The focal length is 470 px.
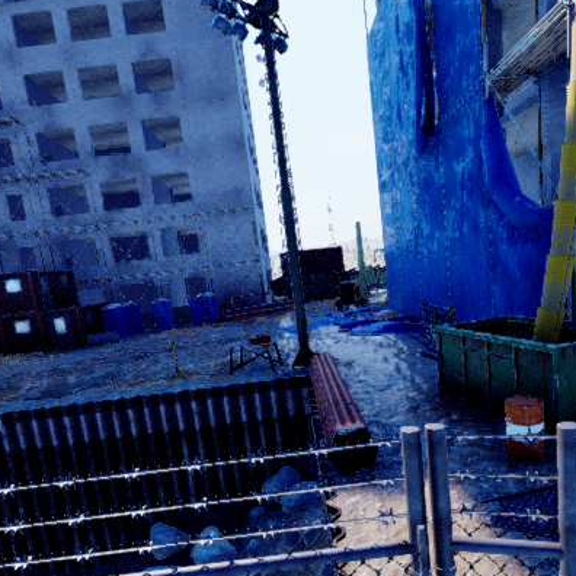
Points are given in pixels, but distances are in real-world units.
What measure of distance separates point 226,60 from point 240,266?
15.1 metres

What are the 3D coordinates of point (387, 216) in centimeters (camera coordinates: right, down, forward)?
(599, -407, 2830)

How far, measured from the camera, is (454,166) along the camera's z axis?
16.9 meters

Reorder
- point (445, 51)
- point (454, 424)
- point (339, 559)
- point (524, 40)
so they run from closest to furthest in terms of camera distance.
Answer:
point (339, 559) < point (454, 424) < point (524, 40) < point (445, 51)

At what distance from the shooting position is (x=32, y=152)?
1493 inches

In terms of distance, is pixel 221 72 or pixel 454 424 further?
pixel 221 72

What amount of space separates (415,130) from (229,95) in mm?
22034

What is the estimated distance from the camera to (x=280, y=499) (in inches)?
525

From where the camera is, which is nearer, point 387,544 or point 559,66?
point 387,544

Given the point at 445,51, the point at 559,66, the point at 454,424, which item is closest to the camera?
the point at 454,424

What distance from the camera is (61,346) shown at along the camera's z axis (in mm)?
30290

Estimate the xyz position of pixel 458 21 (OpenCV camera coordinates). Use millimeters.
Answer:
(5387, -8162, 15677)

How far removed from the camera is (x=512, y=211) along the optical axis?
38.4ft

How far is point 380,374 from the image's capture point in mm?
13400

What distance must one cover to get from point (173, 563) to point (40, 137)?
120ft

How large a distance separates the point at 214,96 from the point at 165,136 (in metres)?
8.22

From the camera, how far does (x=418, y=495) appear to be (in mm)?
1420

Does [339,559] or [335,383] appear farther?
[335,383]

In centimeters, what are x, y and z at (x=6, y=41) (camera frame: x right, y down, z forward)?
(-2036, -1749, 3768)

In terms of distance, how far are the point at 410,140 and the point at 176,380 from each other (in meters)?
13.8

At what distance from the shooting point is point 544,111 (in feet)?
46.6

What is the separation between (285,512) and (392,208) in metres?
18.9

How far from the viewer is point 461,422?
8614 mm
